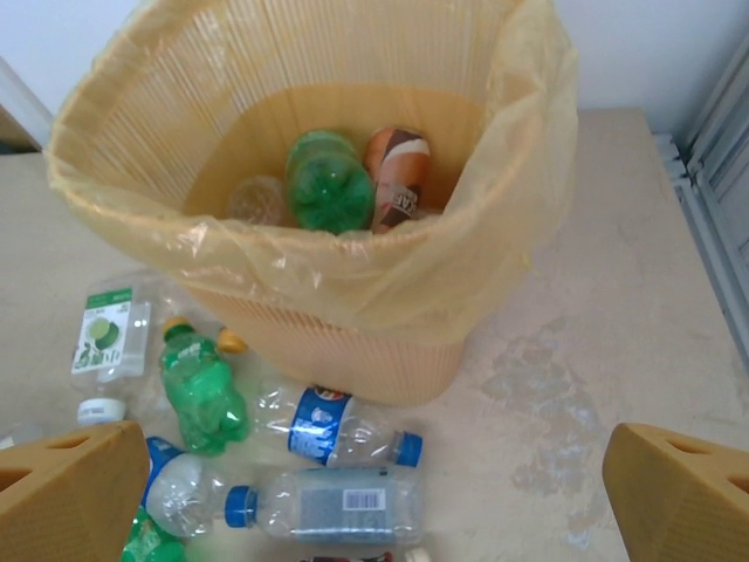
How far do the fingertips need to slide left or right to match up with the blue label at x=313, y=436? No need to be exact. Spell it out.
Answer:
Five centimetres to the left.
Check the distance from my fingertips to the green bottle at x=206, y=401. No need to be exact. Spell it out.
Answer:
Thirty-six centimetres.
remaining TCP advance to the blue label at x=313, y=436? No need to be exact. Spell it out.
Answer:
Twenty-two centimetres.
